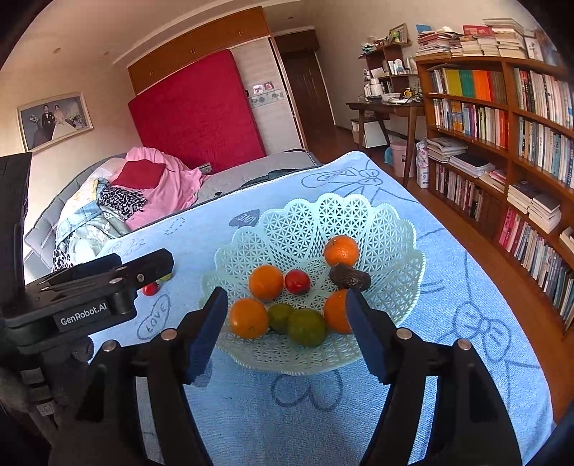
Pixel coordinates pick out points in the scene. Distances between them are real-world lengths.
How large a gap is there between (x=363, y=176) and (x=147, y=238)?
51.3 cm

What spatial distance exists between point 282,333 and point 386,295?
0.329 ft

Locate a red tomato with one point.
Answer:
[297, 281]

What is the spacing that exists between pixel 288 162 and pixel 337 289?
67.50 inches

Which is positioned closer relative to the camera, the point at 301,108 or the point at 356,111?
the point at 356,111

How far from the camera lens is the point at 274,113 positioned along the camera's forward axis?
2.935m

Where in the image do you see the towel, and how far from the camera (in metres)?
[448, 287], 0.176 metres

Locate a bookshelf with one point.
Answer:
(520, 143)

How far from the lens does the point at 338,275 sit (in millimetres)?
194

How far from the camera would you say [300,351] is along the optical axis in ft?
0.535

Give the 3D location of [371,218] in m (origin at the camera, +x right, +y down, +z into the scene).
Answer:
(0.098, -0.019, 0.232)

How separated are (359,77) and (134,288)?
3565mm

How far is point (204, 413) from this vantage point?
0.148 metres

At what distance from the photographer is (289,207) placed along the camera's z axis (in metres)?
0.284

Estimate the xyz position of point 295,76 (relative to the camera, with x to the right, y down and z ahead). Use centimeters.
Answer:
(26.2, -373.1, 422.5)

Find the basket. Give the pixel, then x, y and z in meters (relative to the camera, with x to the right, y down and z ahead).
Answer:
(359, 215), at (0.087, -0.023, 0.246)

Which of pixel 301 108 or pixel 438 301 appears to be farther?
pixel 301 108

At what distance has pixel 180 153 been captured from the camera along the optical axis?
2.823 m

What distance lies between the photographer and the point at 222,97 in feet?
8.093

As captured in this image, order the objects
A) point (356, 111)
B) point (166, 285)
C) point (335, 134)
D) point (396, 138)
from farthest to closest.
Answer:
point (335, 134) > point (356, 111) > point (396, 138) > point (166, 285)

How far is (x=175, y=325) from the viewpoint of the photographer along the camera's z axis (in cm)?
24.4

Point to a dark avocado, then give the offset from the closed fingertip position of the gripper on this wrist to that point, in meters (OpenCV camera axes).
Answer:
(350,278), offset (0.057, 0.001, 0.057)
